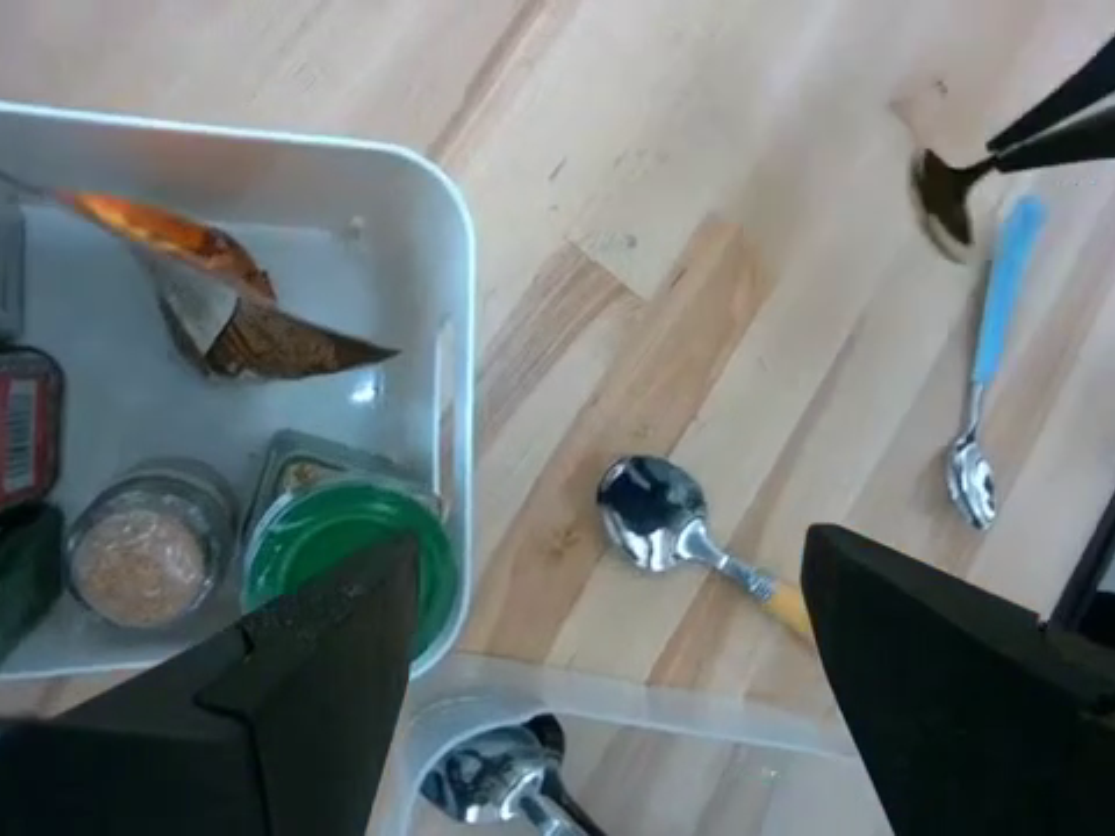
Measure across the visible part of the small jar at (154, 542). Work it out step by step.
Physical size ~ 3.8 cm
Opposite edges: (104, 492), (208, 595)
Size in the image = sqrt((208 - 104)**2 + (595 - 492)**2) = 146 px
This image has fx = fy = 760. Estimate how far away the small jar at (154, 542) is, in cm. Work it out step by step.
Distance = focal length * physical size / size in the image = 760 * 3.8 / 146 = 19.8 cm
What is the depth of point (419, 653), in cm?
17.2
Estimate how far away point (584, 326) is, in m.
0.29
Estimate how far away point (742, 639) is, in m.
0.32
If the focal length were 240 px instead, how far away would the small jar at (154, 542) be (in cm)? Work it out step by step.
Distance = focal length * physical size / size in the image = 240 * 3.8 / 146 = 6.2 cm
